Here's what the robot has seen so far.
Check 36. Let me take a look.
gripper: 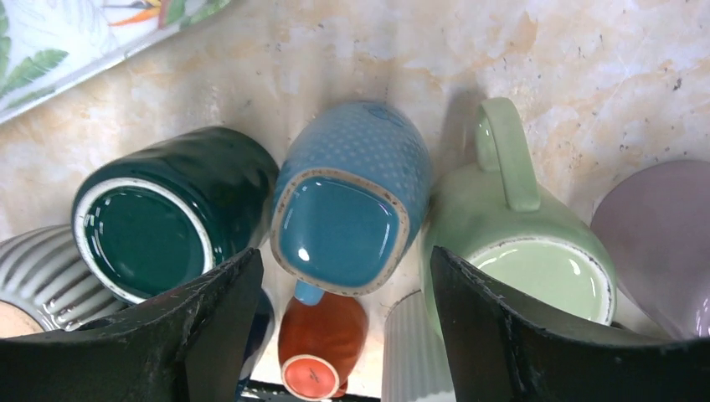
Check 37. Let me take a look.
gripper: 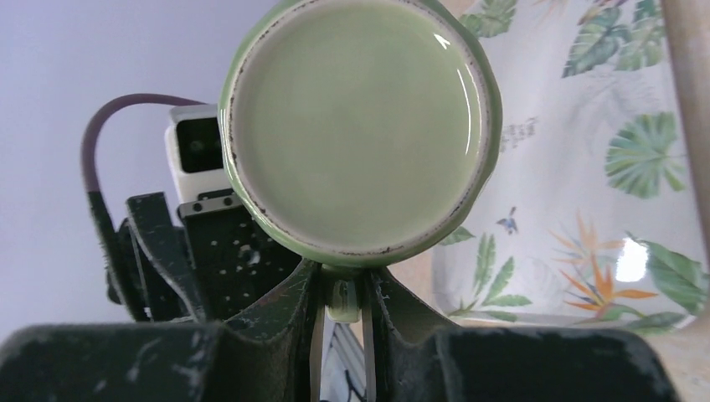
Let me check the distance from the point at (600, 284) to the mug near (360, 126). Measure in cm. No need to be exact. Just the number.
31
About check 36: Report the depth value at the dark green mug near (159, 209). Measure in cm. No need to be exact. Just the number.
16
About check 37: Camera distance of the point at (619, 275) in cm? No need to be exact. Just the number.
30
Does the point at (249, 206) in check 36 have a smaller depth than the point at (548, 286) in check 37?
yes
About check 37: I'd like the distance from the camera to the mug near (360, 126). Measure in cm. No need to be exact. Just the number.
10
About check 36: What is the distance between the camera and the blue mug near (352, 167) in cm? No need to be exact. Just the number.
13
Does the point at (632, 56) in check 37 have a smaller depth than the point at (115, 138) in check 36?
no
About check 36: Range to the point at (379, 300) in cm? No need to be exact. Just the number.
27
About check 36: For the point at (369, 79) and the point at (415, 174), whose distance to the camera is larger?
point at (369, 79)
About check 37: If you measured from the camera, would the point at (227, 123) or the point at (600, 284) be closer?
point at (227, 123)
